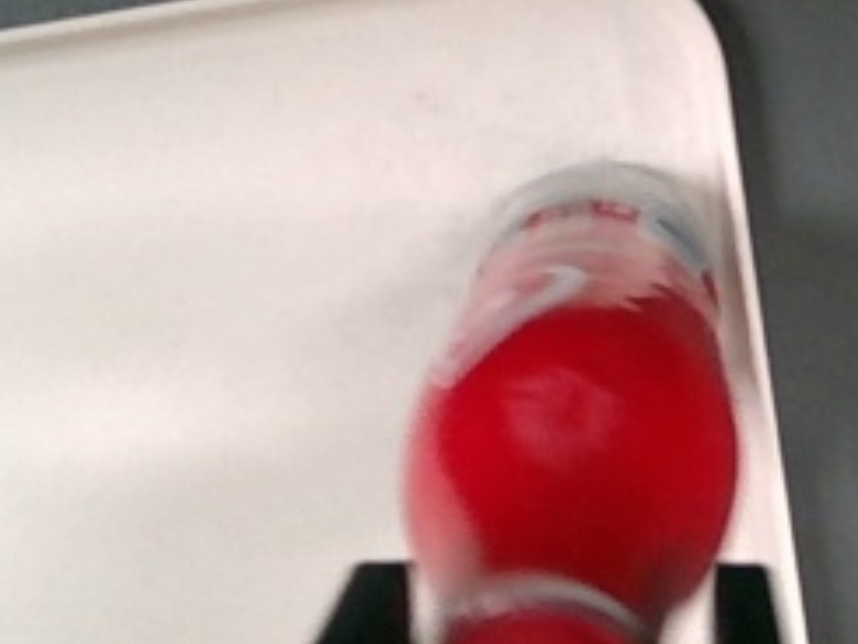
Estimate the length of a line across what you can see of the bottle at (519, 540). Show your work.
Real size ≈ 4.0 cm
Endpoints: (407, 540), (723, 540)
Size in pixels = 723 − 407 = 316 px
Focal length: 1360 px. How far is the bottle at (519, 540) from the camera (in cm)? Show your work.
Distance = focal length × real size ÷ size in pixels = 1360 × 4.0 ÷ 316 = 17.2 cm
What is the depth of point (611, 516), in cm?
15.6
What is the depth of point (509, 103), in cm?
31.2
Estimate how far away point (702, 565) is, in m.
0.165
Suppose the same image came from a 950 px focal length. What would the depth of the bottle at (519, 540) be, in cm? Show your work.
Distance = focal length × real size ÷ size in pixels = 950 × 4.0 ÷ 316 = 12.0 cm
